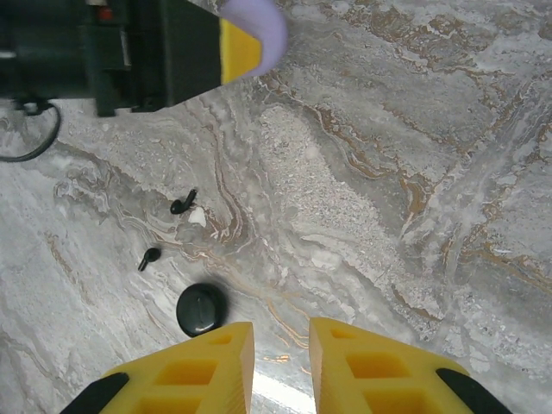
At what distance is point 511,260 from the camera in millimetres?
225

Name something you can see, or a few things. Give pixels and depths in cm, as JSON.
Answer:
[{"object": "marbled worktop", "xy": [415, 128], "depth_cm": 26.2}]

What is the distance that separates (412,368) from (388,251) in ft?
0.67

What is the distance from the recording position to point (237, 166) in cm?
32.1

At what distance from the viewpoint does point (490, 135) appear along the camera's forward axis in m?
0.24

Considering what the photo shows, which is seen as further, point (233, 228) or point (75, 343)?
point (75, 343)

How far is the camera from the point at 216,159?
0.33 metres

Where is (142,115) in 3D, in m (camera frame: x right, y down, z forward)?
(-0.153, -0.103, 0.380)

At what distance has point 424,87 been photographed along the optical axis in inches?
10.38

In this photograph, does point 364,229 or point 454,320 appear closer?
point 454,320

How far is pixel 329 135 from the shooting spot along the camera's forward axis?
0.29 meters

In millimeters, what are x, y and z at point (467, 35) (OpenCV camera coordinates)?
(145, -131, 256)

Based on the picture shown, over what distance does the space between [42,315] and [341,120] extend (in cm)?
40.8

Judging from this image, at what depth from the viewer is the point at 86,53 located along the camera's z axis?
13.5cm

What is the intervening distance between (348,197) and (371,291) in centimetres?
7.6

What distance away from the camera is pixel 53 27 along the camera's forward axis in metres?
0.13

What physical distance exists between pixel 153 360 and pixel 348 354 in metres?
0.04

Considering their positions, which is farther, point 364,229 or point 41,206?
point 41,206
